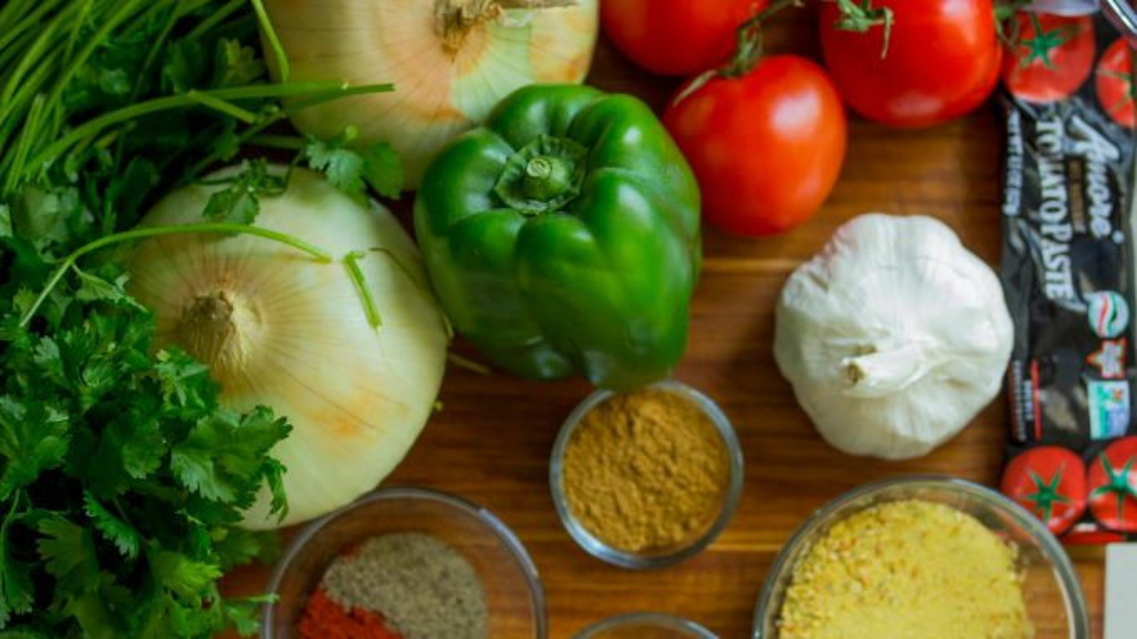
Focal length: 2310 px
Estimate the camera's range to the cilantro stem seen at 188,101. 66.6 centimeters.
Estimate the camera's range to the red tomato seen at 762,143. 69.0 centimeters.
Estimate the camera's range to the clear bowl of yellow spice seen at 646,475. 71.4 centimeters.
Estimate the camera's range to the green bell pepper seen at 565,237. 64.8 centimeters.
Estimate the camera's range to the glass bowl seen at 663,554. 71.4 centimeters.
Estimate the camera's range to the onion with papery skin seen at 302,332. 66.7 centimeters.
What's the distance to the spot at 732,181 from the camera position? 69.5 centimeters.
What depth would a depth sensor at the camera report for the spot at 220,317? 65.4 centimeters.
